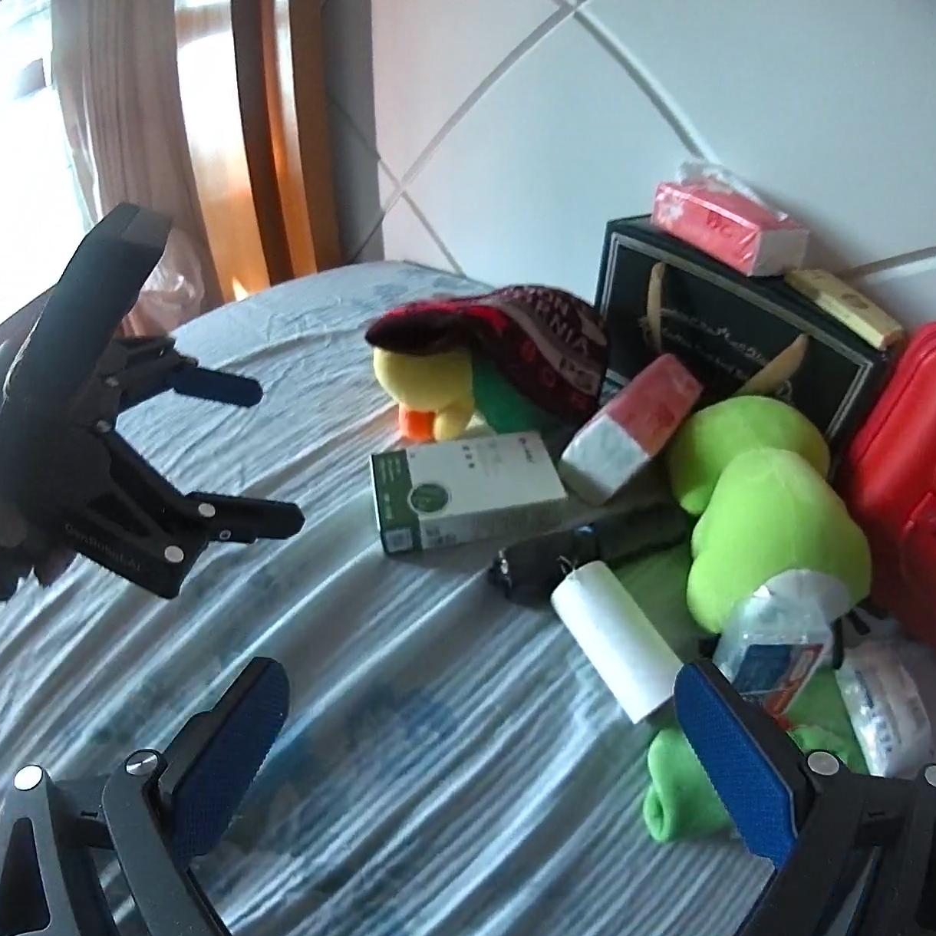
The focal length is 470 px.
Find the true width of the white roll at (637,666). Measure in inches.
1.7
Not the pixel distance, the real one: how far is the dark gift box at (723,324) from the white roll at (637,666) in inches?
11.6
